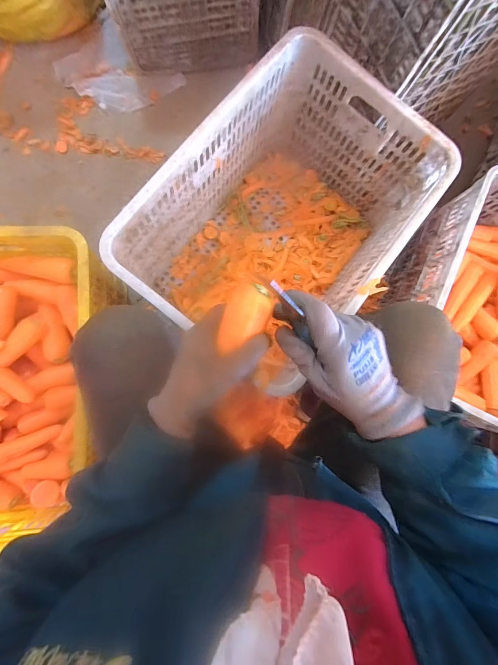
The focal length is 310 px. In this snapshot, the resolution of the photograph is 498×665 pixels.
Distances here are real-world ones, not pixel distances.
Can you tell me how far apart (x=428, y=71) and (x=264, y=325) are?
0.675 meters

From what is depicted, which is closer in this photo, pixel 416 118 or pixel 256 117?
pixel 416 118

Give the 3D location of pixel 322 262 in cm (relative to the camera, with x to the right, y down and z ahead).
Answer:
(20.6, -19.5, 85.7)

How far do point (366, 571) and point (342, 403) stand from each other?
0.119 meters

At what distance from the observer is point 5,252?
0.603 metres

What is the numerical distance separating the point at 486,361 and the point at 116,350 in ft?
2.609

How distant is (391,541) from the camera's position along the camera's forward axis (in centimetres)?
24.6

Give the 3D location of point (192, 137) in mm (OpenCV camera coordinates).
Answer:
(-101, -348, 548)

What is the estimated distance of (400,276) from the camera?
87.2cm

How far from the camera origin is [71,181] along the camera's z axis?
842 mm

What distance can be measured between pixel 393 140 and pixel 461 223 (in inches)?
9.42

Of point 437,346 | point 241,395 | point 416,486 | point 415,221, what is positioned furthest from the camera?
point 241,395

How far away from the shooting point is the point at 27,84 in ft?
2.834

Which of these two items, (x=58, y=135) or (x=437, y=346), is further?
(x=58, y=135)

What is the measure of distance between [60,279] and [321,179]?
76.6cm

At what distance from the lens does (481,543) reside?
23.4 centimetres

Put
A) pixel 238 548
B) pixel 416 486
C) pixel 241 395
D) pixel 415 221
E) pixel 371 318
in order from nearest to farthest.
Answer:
pixel 238 548, pixel 416 486, pixel 371 318, pixel 415 221, pixel 241 395

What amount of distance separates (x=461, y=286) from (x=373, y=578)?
734 millimetres

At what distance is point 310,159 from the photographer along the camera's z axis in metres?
0.903

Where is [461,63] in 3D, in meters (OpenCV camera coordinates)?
(0.437, -0.553, 0.628)

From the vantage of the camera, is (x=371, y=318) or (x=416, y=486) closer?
(x=416, y=486)

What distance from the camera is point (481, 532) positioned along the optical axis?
0.237 m

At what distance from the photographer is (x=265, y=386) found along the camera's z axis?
512 millimetres
